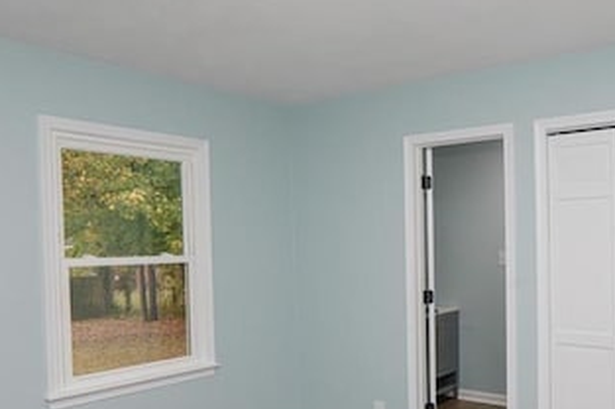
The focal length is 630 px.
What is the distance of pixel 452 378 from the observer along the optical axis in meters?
5.61

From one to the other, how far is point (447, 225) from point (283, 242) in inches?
70.9

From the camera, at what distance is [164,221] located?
4129 mm

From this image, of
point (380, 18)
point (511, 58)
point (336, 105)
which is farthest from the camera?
point (336, 105)

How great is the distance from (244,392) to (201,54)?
7.34 feet

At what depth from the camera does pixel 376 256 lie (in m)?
4.24

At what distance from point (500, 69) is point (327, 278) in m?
1.89

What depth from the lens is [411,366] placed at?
401 centimetres

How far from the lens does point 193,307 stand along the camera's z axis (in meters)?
4.22

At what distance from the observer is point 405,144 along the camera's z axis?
408 centimetres

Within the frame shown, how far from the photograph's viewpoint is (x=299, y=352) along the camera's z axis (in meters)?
4.71

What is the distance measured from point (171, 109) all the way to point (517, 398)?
2.73 metres

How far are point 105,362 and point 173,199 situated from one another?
108 cm

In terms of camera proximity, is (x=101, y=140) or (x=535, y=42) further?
(x=101, y=140)

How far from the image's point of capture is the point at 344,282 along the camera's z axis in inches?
174

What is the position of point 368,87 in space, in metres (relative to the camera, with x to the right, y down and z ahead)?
(0.42, -0.77, 4.22)

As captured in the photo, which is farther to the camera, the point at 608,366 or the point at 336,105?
the point at 336,105

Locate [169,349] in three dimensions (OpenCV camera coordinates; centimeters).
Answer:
(-85, 93, 410)

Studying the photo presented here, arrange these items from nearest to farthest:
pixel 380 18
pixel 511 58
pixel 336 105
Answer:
pixel 380 18, pixel 511 58, pixel 336 105

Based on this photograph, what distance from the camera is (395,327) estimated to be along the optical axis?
4.11 metres

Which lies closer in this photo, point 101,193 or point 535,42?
point 535,42

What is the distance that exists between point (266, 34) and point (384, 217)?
60.5 inches

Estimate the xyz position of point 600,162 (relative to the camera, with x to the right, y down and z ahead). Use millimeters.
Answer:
(1578, -231, 3204)
